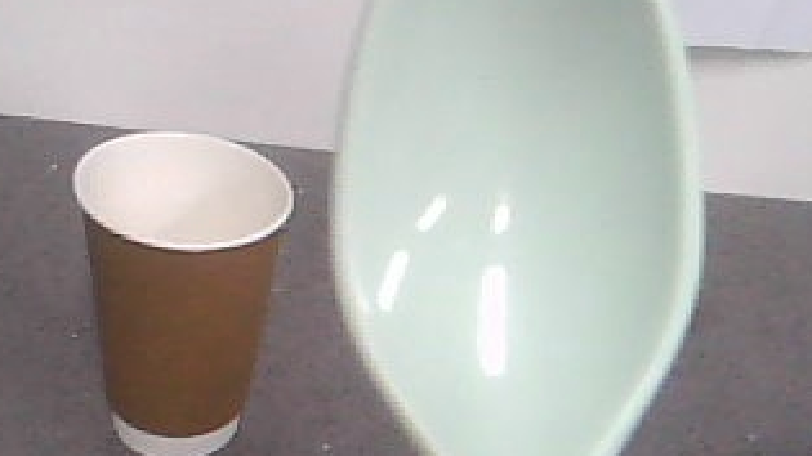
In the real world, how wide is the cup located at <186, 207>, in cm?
I'd estimate 7.4 cm.
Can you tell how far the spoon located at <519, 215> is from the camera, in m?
I'd estimate 0.135 m.
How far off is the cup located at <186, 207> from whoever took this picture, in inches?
About 22.7 in.
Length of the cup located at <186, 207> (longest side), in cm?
14.3 cm, roughly.
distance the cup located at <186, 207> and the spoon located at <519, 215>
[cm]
Looks like 46.7 cm.
